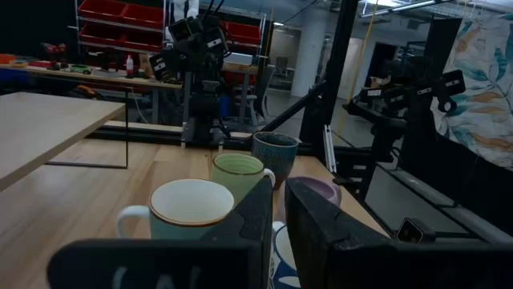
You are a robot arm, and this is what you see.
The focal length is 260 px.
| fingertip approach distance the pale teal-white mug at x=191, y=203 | 15 cm. |
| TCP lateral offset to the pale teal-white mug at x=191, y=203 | Left by 8 cm. |
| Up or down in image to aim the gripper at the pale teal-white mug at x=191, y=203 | Down. |
